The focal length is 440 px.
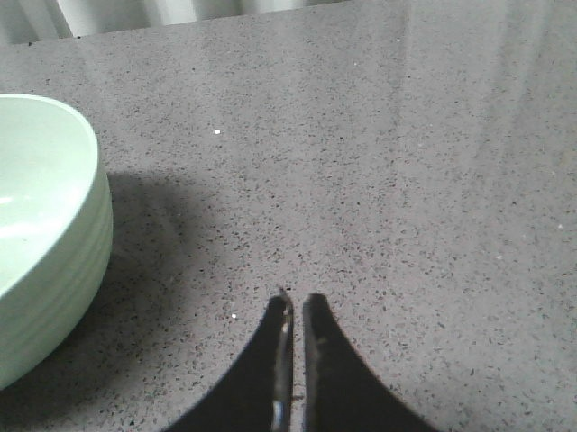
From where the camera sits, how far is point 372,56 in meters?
0.458

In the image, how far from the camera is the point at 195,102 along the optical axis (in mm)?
430

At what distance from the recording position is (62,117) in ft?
0.856

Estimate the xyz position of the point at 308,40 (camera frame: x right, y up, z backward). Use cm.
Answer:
(1.9, 18.7, -49.7)

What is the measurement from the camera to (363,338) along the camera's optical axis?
0.791 feet

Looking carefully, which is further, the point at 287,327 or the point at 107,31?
the point at 107,31

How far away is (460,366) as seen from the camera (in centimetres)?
22.5

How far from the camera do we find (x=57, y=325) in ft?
0.679

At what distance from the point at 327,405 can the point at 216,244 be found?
23.9 cm

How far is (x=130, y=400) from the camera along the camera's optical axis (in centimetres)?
23.0

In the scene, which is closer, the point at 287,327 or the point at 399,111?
the point at 287,327

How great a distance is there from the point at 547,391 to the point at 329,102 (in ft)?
0.927

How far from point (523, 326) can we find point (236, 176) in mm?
217

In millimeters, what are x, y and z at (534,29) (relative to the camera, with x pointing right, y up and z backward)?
(250, 184, -461)

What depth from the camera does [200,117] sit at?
41.0cm

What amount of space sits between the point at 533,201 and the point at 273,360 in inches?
10.78

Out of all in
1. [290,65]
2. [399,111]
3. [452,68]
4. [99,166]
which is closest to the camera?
[99,166]

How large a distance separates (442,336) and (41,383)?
21.8cm

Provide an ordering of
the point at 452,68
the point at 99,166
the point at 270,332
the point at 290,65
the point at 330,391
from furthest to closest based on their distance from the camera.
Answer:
the point at 290,65 → the point at 452,68 → the point at 99,166 → the point at 270,332 → the point at 330,391

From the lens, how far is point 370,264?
275 millimetres

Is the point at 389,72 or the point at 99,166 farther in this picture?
the point at 389,72

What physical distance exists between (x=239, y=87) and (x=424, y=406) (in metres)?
0.334

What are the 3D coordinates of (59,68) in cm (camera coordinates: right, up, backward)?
(-26.6, 15.7, -50.8)
